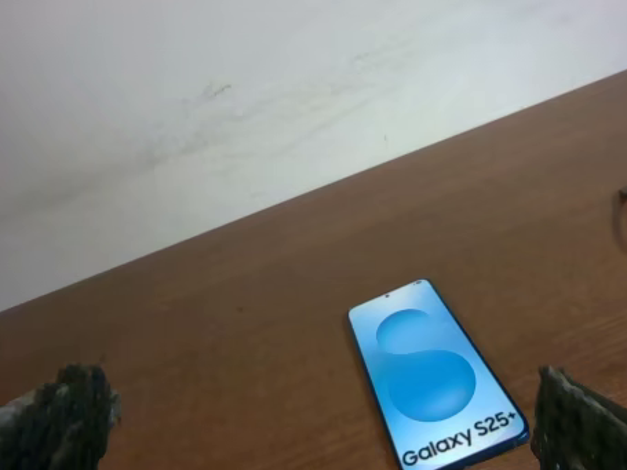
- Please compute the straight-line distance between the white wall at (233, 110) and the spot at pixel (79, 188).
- 9.1 inches
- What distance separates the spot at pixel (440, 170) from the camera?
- 21.6 inches
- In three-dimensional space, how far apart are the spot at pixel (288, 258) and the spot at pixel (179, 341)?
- 5.6 inches
